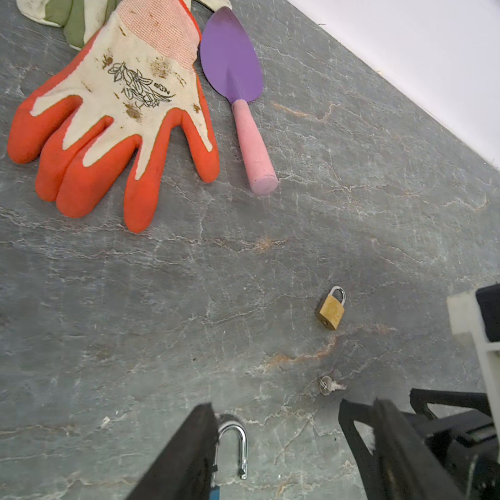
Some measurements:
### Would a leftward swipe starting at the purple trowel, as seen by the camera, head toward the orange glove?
Yes

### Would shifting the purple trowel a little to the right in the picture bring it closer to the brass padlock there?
Yes

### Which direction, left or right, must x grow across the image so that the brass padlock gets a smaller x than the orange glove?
Left

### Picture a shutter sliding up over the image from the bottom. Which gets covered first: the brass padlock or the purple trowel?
The brass padlock

